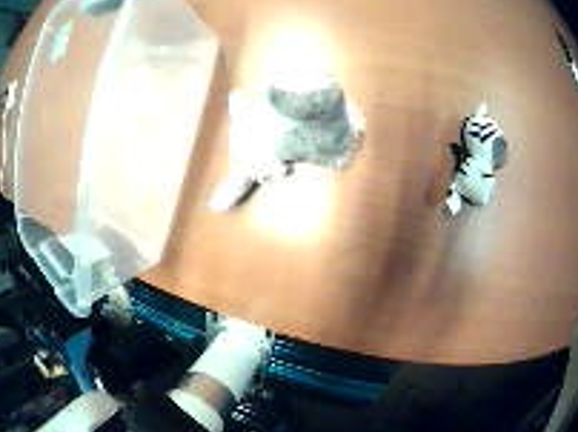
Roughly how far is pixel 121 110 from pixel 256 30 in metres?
0.234

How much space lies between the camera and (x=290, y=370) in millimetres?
371

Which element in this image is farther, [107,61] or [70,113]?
[70,113]

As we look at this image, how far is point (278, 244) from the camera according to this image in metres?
0.300

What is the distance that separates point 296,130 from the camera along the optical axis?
0.208 metres

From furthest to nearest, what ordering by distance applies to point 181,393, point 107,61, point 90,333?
point 90,333 → point 181,393 → point 107,61

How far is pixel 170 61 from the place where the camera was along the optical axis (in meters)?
0.180

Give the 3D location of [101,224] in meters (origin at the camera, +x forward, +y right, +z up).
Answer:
(0.168, -0.190, -0.008)

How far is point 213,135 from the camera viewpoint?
0.293m

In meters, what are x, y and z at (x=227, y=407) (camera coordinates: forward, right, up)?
(0.227, -0.066, -0.267)

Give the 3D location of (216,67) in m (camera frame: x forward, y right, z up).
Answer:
(0.272, -0.094, 0.225)

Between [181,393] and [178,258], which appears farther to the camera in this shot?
[178,258]

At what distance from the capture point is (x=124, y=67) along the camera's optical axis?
0.419ft

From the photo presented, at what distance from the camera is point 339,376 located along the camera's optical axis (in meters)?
0.353

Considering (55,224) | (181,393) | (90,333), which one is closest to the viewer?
(181,393)

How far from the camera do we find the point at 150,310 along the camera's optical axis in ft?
1.402

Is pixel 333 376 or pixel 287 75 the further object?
pixel 333 376

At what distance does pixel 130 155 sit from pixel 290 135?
167mm

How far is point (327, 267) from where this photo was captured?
0.293 m

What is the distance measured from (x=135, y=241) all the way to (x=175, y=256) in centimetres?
10.1

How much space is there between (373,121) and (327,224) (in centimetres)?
13.9

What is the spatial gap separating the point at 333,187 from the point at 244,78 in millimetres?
192

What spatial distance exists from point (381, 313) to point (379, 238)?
4.20 inches
